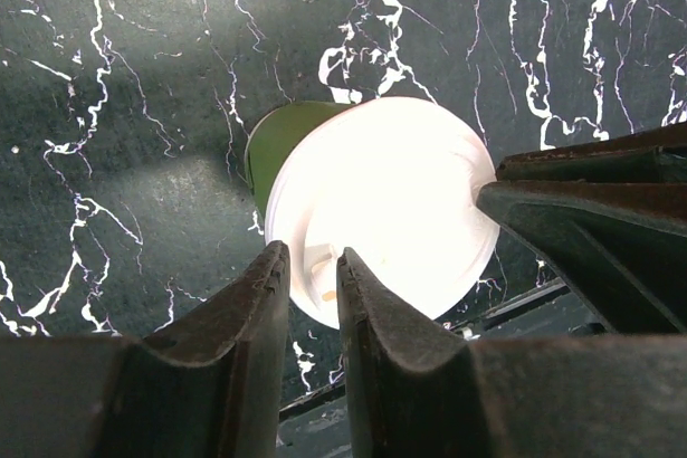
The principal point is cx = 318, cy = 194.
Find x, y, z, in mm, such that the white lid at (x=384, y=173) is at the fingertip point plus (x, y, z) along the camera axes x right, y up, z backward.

(24, 25, -10)

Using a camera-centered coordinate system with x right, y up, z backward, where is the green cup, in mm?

(-12, 35, -231)

